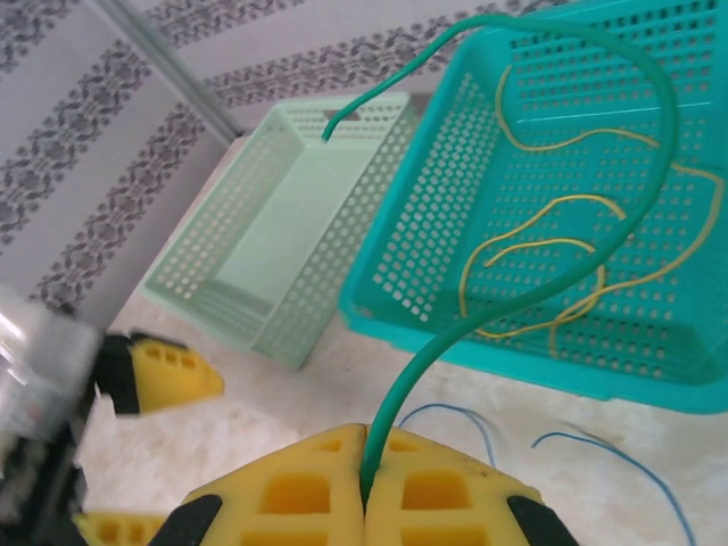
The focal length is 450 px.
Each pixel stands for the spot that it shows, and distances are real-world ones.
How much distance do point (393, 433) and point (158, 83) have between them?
88.8cm

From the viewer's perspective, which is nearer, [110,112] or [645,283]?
[645,283]

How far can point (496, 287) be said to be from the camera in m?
0.409

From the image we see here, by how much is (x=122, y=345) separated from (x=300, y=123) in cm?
47.0

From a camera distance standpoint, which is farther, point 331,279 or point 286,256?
point 286,256

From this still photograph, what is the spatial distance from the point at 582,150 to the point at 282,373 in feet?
1.266

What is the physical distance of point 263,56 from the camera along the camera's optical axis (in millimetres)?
696

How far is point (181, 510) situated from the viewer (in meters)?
0.061

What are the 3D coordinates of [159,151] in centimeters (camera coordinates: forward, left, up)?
(81.5, 37.5, 23.1)

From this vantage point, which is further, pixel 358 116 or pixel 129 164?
pixel 129 164

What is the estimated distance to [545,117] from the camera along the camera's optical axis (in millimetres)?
480

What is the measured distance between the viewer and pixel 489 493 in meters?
0.064

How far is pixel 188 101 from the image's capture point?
2.749 ft

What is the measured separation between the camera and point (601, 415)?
1.040 ft

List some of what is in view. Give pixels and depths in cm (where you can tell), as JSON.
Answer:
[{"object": "teal basket", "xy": [513, 364], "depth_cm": 26.0}, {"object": "green cable", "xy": [406, 383]}]

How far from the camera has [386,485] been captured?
0.220 ft

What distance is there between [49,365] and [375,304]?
23.0cm

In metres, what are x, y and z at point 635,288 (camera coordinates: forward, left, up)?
(0.346, -0.211, -0.008)
